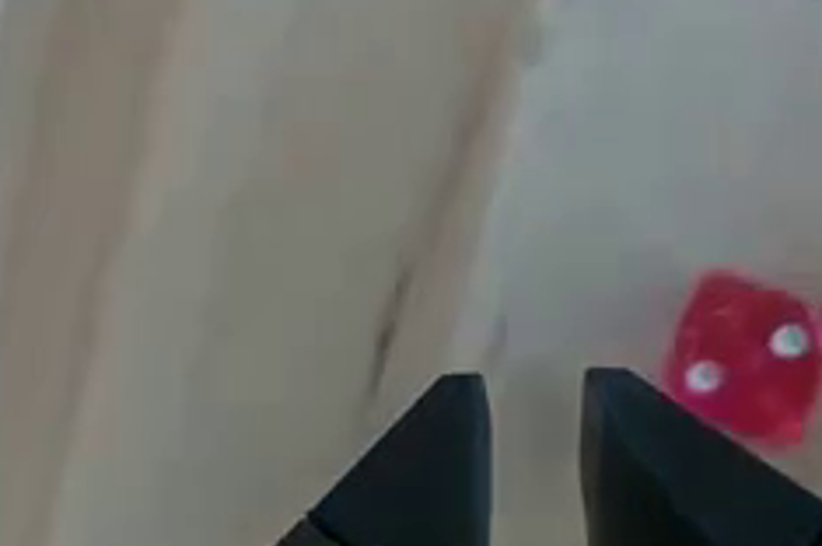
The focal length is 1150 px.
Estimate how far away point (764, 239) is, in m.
0.117
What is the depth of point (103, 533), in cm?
13.8
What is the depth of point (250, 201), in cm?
13.6
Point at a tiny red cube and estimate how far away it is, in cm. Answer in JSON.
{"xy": [750, 355], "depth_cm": 11.3}
